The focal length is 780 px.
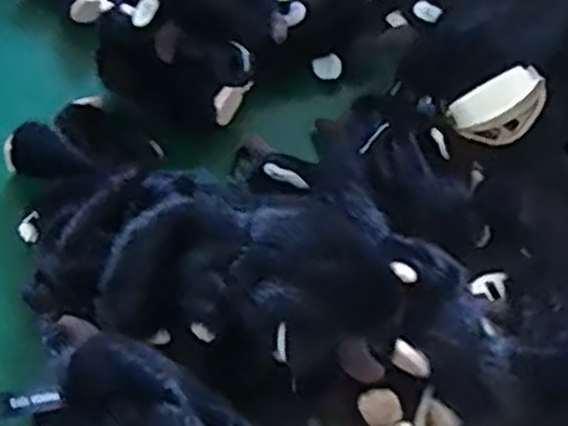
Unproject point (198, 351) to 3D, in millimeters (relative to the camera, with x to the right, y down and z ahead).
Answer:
(-42, 63, 373)

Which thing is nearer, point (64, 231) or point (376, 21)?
point (64, 231)

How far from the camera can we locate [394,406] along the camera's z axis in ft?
1.379

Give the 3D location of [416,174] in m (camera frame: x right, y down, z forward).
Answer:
(0.068, -0.023, 0.446)

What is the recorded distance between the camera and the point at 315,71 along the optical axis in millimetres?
524

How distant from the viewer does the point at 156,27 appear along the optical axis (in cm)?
43.2

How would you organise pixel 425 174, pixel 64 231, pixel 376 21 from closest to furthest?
pixel 64 231 < pixel 425 174 < pixel 376 21

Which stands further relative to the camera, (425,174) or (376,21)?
(376,21)

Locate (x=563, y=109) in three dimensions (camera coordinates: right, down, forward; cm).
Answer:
(15.9, -6.4, 49.9)

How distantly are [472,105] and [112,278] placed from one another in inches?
9.46

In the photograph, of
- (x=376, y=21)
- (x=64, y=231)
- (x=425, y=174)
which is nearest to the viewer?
(x=64, y=231)

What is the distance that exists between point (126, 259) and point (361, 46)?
0.784ft

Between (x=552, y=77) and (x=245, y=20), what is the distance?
0.623 feet

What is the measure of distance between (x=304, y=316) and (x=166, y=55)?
0.168 meters

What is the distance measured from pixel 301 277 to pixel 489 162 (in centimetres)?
19.7

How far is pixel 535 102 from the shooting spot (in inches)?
19.99

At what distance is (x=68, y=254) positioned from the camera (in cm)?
39.8

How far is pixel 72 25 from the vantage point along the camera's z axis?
494 millimetres

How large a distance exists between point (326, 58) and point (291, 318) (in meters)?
0.215

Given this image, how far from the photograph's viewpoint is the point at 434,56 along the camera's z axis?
48.4 centimetres

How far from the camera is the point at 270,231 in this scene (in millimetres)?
369

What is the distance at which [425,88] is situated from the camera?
0.491 m
